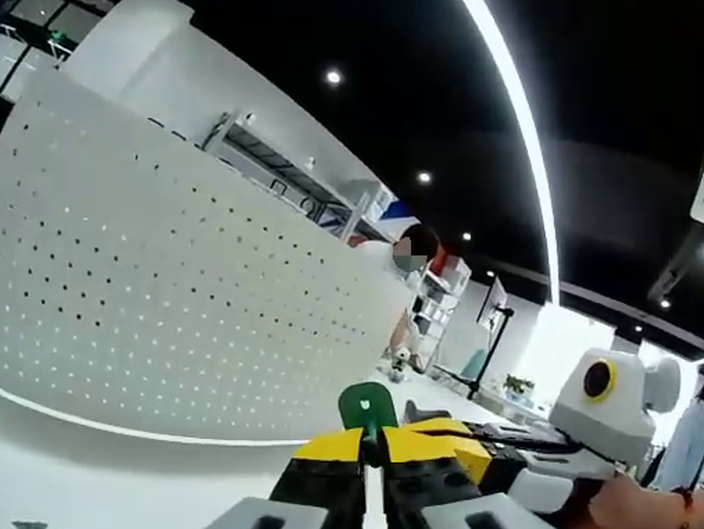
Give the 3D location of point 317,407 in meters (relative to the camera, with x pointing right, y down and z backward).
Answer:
(-0.066, 0.260, -0.491)

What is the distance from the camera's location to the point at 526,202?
307.9 cm

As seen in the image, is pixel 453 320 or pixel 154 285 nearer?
pixel 154 285

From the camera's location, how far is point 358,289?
0.483 m

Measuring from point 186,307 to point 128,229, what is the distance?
115 millimetres

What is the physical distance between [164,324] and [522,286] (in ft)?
20.155

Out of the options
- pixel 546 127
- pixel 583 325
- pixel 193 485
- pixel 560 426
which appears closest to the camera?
pixel 560 426

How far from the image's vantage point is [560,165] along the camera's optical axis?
7.203 ft

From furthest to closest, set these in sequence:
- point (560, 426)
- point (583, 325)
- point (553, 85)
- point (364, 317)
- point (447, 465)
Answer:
1. point (583, 325)
2. point (553, 85)
3. point (364, 317)
4. point (560, 426)
5. point (447, 465)

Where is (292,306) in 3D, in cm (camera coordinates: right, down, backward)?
(-8.4, 5.8, -40.5)

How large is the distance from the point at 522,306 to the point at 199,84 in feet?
20.936

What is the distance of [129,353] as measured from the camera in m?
0.260

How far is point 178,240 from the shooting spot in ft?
0.922

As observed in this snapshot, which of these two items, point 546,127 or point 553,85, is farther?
point 546,127

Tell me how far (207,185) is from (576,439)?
0.394 meters

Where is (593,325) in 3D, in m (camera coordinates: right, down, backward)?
(4.699, 1.071, -4.195)

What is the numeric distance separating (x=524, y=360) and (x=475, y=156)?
13.353ft

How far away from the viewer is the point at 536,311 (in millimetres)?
5052

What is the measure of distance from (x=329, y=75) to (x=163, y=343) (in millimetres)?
2755

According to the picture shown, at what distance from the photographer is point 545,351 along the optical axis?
180.13 inches

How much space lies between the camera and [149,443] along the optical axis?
0.891 ft

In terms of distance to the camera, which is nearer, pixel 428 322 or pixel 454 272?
pixel 428 322

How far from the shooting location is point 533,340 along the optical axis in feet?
15.816
